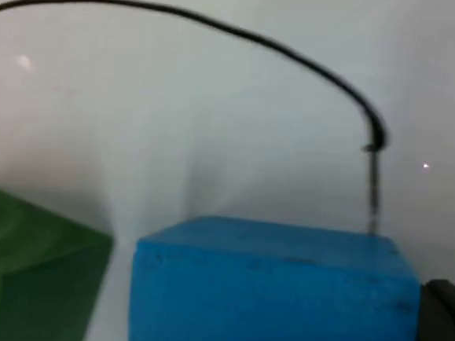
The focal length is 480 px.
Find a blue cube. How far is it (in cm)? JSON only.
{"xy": [271, 292], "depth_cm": 9.2}
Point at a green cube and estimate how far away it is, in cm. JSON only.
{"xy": [35, 276], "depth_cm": 11.1}
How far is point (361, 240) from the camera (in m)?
0.12
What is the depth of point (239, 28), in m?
0.13
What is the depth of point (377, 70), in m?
0.13
